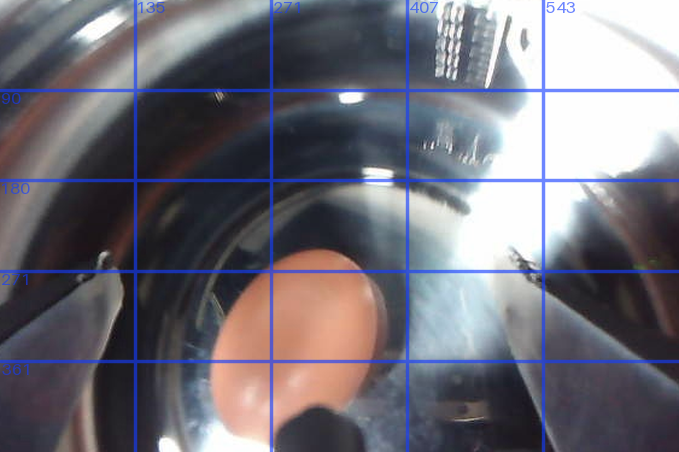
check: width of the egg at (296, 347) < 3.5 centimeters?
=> Nope.
